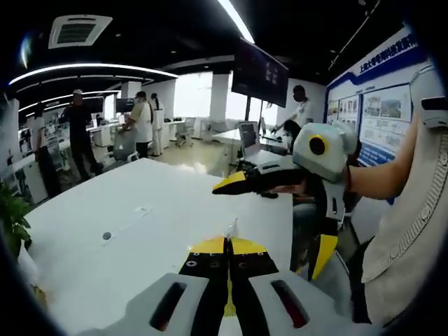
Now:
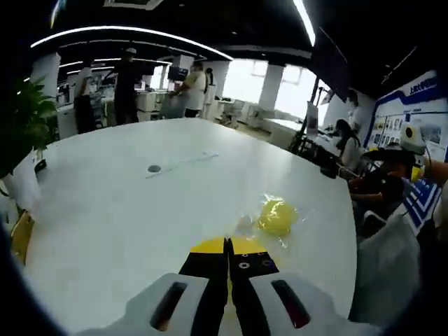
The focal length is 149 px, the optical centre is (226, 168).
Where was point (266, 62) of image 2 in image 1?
[210, 73]
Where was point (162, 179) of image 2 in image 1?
[115, 243]
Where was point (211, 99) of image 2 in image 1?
[161, 123]
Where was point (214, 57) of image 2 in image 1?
[160, 77]
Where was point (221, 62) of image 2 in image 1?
[167, 81]
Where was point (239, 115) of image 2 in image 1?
[192, 133]
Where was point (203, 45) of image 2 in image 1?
[147, 69]
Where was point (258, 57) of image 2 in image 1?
[202, 70]
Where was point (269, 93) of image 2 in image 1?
[218, 104]
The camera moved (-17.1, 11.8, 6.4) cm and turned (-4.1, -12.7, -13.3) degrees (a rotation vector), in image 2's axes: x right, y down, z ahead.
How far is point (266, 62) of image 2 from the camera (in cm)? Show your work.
Match in image 1: (210, 73)
Lens distortion: too large to triangulate
Depth by eye ≈ 420.0 cm
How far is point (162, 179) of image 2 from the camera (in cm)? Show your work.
Match in image 1: (115, 243)
Lens distortion: too large to triangulate
Depth by eye ≈ 37.5 cm
